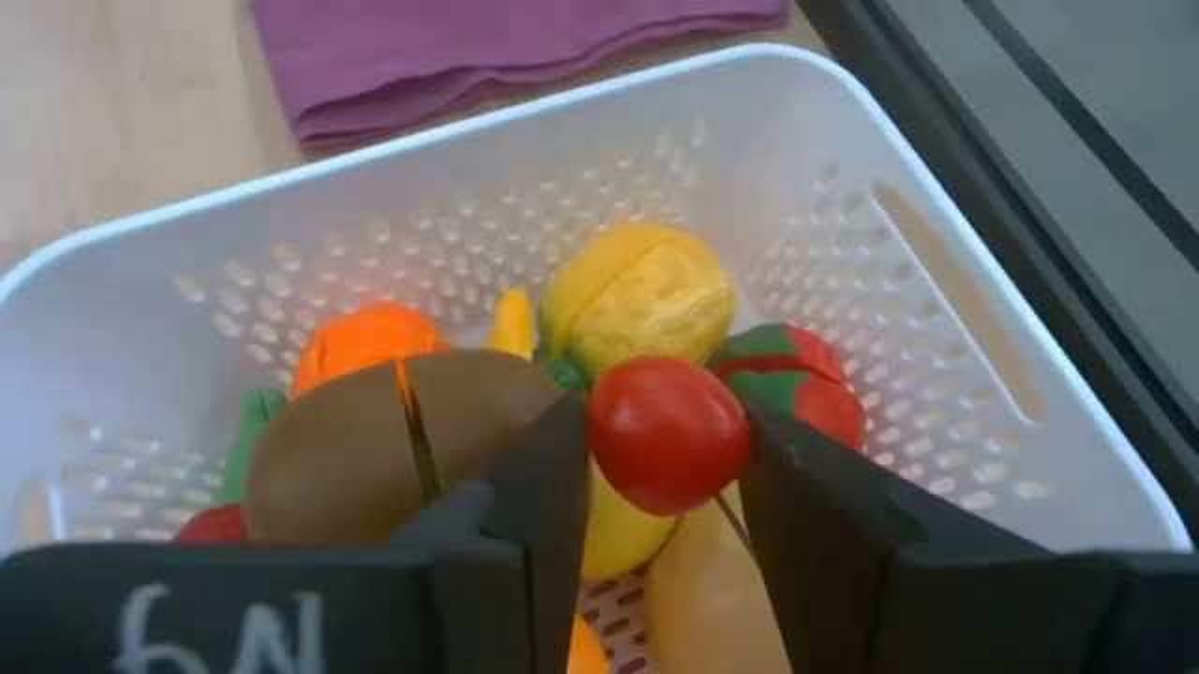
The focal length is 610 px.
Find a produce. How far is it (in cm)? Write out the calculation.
Position in the image: (667, 427)
Opposite edges: (606, 373), (719, 487)
Span in pixels = √((719 - 606)² + (487 - 373)²) = 161 px
Real span ≈ 2.6 cm
Depth = focal length · real span / span in pixels = 610 · 2.6 / 161 = 9.9 cm
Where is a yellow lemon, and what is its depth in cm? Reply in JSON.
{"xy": [626, 532], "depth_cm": 15.3}
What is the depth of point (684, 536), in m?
0.157
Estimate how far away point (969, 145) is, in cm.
23.7
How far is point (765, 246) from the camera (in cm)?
19.4
